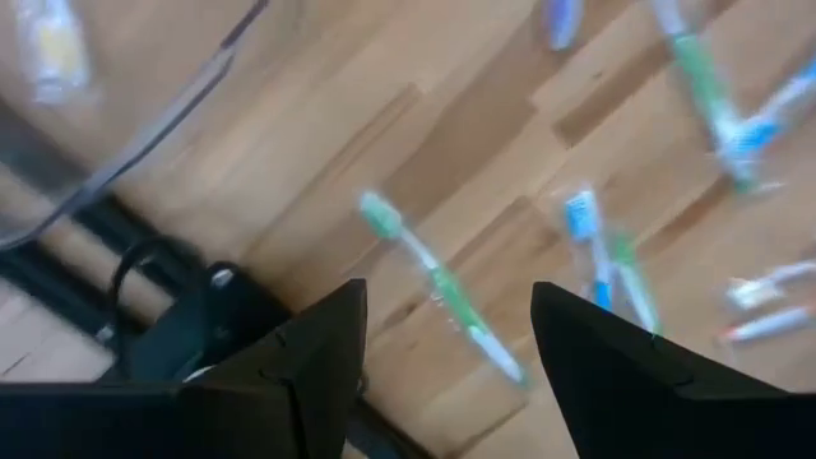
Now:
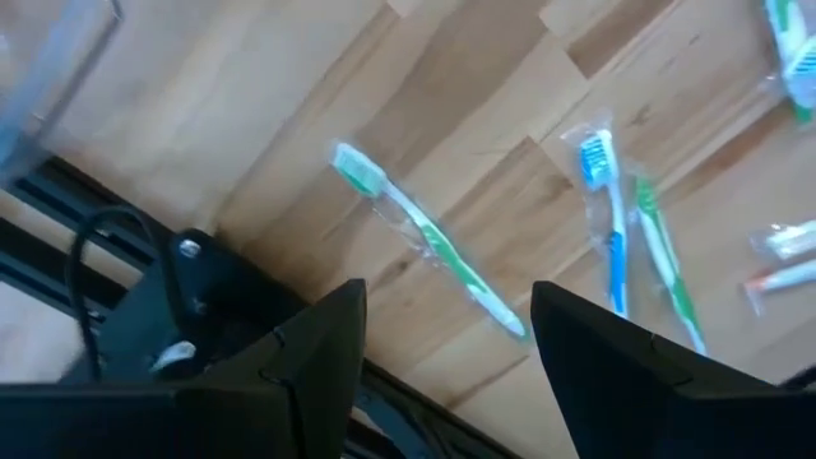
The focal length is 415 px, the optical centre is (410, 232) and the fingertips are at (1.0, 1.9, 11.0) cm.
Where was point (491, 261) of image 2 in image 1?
[492, 304]
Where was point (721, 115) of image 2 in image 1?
[677, 184]
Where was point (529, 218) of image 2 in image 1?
[525, 266]
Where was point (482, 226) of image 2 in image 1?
[484, 271]
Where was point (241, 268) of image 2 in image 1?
[266, 301]
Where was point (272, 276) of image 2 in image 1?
[289, 312]
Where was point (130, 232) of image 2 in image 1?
[168, 261]
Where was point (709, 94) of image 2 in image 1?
[667, 166]
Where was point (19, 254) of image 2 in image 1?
[63, 279]
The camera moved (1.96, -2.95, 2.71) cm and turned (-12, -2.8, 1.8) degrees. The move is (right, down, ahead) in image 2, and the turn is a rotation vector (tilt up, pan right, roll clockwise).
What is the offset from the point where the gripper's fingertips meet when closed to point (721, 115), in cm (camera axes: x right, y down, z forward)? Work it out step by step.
In image 1: (677, 184)
Lens distortion: small
Without the rotation = (677, 184) rotated by (12, 2.8, -1.8) degrees = (718, 79)
Disparity in y = 79 - 115 = -36 px
Pixels from centre = 79 - 232 = -153 px
Depth = (focal length * move down - pixels from centre * move ahead) / disparity = (415 * (-2.95) - (-153) * 2.71) / (-36) = (-1224.25 - (-414.63)) / (-36) = -809.62 / (-36) = 22.5 cm
Right of the camera ~ 17.1 cm
Down from the camera ~ -6.4 cm
From the fingertips = (right, down, depth) - fingertips = (17.1, -6.4, 22.5) - (1.0, 1.9, 11.0) = (16.1, -8.3, 11.5) cm
Would the fingertips close on that exact spot? no
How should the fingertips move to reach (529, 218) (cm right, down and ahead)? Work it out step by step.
In image 1: (525, 266)
Lens distortion: small
Without the rotation = (525, 266) rotated by (12, 2.8, -1.8) degrees = (548, 175)
Disparity in y = 175 - 218 = -43 px
Pixels from centre = 175 - 232 = -57 px
Depth = (focal length * move down - pixels from centre * move ahead) / disparity = (415 * (-2.95) - (-57) * 2.71) / (-43) = (-1224.25 - (-154.47)) / (-43) = -1069.78 / (-43) = 24.9 cm
Right of the camera = (x - centre x) * depth / focal length = (529 - 410) * 24.9 / 415 = 7.1 cm
Down from the camera = (y - centre y) * depth / focal length = (218 - 232) * 24.9 / 415 = -0.8 cm
From the fingertips = (right, down, depth) - fingertips = (7.1, -0.8, 24.9) - (1.0, 1.9, 11.0) = (6.1, -2.7, 13.9) cm
Would the fingertips close on that exact spot? no
